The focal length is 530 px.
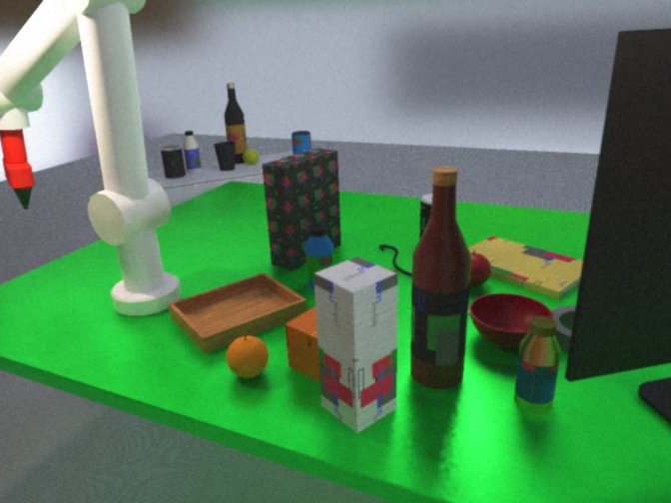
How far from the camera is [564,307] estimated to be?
2.894ft

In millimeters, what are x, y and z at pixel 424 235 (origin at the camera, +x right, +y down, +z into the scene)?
(114, -21, 682)

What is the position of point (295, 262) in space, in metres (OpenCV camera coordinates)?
(-0.085, 0.024, 1.110)

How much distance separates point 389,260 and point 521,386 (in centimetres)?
49.7

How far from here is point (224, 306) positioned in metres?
0.974

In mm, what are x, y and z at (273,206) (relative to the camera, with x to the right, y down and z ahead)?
(-127, -92, 1079)

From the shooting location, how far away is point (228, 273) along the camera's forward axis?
1113mm

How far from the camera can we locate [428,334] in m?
0.708

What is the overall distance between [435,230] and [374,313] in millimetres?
137

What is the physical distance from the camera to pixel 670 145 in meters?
0.483

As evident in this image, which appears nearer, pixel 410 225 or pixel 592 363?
pixel 592 363

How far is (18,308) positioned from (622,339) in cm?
100.8

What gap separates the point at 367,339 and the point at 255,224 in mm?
827

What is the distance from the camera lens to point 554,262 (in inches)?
42.00

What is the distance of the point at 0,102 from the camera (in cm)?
98.5

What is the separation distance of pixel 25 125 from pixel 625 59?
1.050m

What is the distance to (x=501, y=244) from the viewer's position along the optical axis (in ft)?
3.828

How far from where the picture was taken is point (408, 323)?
0.900 metres

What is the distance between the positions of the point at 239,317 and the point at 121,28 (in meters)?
0.498
